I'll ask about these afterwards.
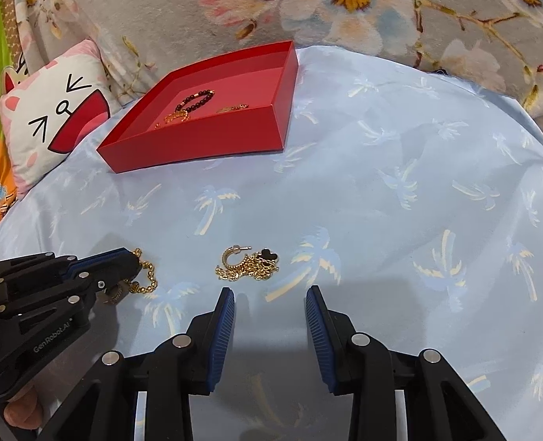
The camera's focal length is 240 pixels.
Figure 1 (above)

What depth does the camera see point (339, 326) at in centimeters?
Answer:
8.7 cm
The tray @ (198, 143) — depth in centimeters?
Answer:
23.2 cm
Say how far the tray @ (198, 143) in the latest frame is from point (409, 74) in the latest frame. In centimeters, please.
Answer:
29.9 cm
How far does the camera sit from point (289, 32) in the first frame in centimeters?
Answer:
33.0 cm
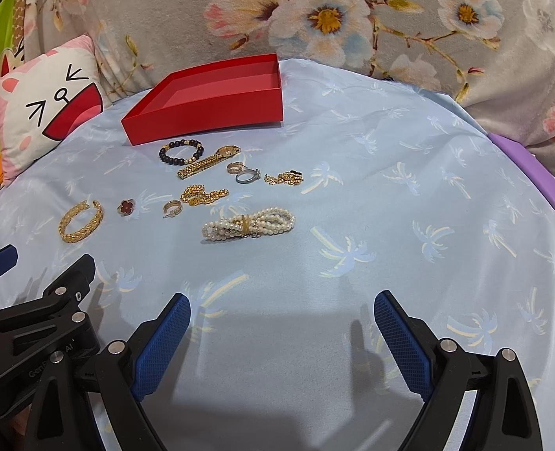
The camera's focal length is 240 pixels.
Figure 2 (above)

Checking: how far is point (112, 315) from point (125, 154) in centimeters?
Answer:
26.4 cm
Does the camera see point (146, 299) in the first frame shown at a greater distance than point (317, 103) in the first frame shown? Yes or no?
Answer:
no
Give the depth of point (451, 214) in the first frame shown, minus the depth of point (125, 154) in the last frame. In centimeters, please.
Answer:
-15.3 cm
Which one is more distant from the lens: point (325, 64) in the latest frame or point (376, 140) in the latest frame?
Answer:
point (325, 64) in the latest frame
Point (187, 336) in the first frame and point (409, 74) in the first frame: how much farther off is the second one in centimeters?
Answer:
18.0 cm
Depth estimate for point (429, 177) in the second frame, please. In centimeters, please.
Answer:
23.5 cm
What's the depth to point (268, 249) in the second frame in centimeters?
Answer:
17.2 cm
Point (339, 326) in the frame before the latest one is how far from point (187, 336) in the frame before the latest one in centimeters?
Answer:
5.8 cm
